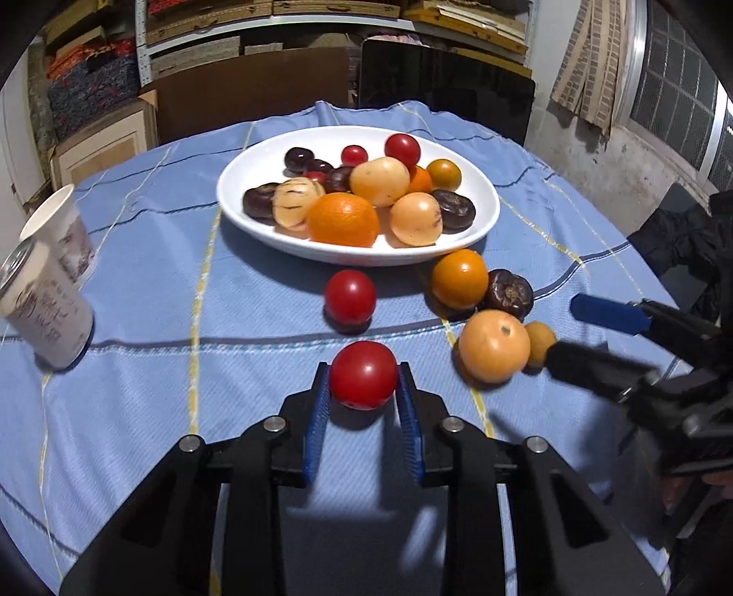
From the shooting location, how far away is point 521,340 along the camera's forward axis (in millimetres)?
138

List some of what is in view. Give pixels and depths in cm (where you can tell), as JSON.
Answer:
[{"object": "blue tablecloth", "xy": [146, 284], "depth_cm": 17.5}, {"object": "red tomato", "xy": [363, 375], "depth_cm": 10.9}, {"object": "white plate", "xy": [485, 216]}]

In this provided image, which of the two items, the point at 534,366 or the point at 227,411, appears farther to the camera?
the point at 534,366

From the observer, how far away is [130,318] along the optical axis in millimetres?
155

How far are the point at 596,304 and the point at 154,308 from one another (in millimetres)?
299

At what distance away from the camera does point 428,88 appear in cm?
193.8

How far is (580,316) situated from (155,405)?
0.267 meters

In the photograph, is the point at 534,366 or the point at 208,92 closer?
the point at 534,366

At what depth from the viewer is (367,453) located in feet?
0.405

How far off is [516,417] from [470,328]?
0.062 meters

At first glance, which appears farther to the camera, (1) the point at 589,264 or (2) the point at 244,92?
(2) the point at 244,92

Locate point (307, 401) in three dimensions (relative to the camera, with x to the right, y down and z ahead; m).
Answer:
(-0.019, 0.034, 0.093)

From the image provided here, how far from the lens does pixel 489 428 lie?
0.133m

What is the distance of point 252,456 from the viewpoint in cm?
6.3

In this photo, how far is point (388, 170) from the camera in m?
0.182

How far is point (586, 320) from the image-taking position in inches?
5.52

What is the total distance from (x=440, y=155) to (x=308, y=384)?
0.950ft

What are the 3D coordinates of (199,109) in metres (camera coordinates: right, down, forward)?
(-0.662, -0.783, 0.804)
